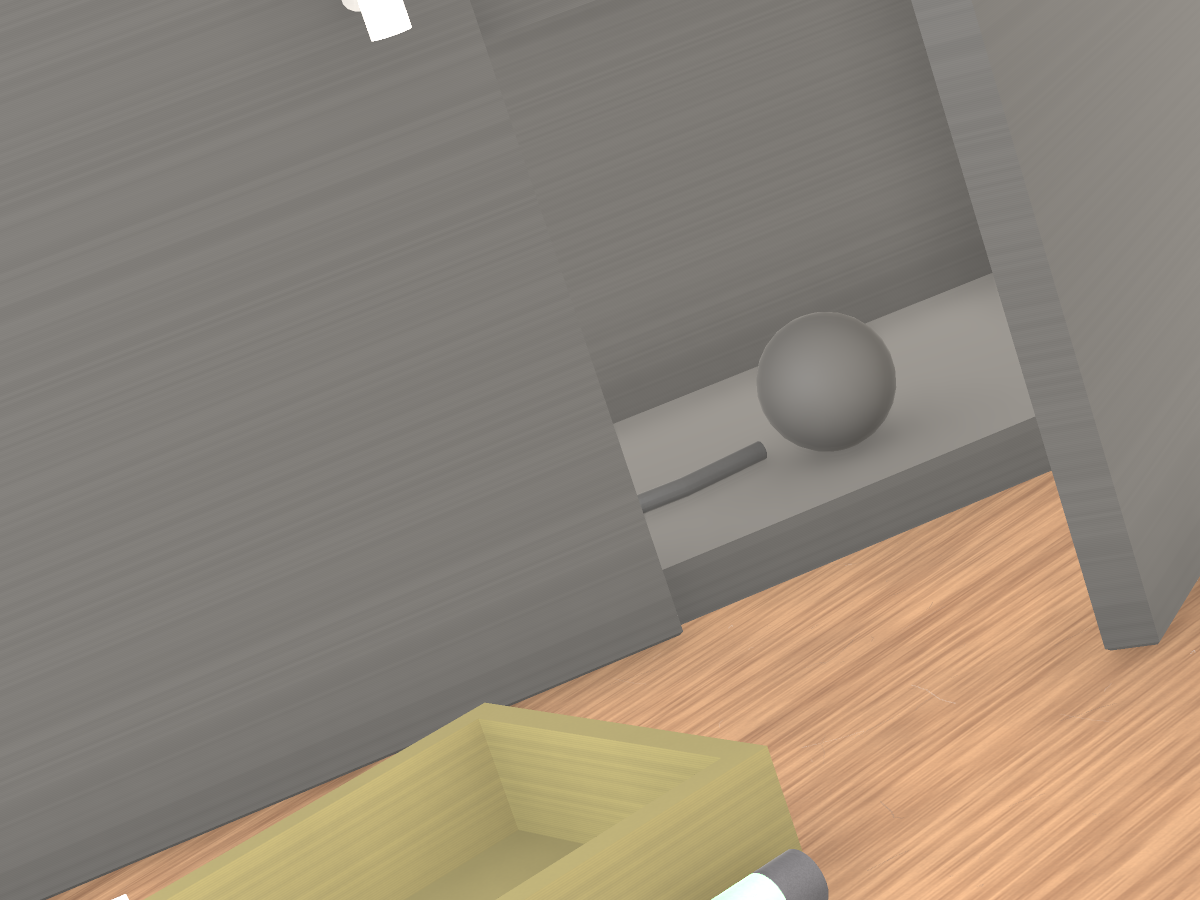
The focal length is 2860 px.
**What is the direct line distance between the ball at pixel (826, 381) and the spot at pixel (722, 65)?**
181 millimeters

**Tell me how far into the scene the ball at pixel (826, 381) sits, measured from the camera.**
Depth: 856 millimeters.

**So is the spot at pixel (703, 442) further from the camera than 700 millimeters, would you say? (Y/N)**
Y.

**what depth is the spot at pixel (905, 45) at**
Depth: 1013 millimeters.

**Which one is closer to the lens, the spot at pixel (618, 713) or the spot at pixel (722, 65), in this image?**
The closer one is the spot at pixel (618, 713).

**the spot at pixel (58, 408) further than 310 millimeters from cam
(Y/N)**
Y.

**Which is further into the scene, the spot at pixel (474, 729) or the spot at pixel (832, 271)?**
It's the spot at pixel (832, 271).

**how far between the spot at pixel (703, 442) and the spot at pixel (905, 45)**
approx 174 millimeters

